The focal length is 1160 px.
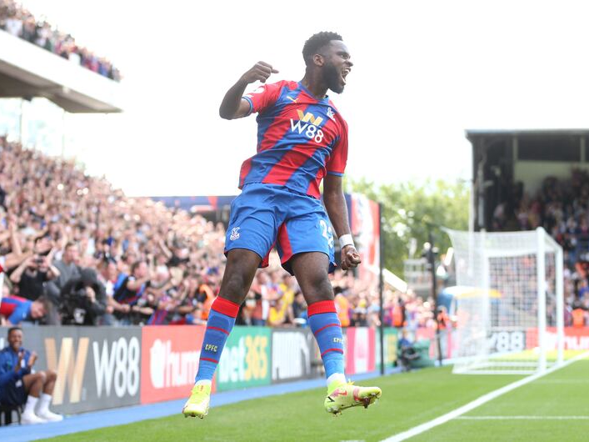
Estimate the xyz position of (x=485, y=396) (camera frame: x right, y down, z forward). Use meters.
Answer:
(2.52, 2.32, 15.31)

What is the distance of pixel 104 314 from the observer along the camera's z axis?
47.2 ft

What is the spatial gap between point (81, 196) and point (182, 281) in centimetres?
751

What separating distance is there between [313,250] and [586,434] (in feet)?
13.4

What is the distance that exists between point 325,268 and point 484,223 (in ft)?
110

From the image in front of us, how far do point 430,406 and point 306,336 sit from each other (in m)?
8.35

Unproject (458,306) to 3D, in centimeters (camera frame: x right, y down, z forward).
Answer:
(365, 190, 2574)

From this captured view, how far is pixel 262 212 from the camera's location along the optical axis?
6638 millimetres

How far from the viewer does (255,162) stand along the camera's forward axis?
6884 mm

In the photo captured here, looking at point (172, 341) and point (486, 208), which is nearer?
point (172, 341)

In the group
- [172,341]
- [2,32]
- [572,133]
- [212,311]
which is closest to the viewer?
[212,311]

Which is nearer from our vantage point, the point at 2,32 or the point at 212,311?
the point at 212,311

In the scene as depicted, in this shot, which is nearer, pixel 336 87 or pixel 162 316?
pixel 336 87

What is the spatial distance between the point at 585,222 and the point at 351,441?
35.9 meters

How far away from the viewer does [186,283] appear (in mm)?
18183

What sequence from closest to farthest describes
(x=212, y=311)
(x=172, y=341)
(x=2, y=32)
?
(x=212, y=311), (x=172, y=341), (x=2, y=32)

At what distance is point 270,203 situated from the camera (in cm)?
669

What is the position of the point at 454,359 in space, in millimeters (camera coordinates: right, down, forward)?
(3389, 2939, 24542)

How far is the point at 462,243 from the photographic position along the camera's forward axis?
82.1 feet

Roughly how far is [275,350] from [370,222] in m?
20.7

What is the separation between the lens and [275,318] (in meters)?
21.0

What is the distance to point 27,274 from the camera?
13.8 metres

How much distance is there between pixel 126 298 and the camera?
53.3 ft
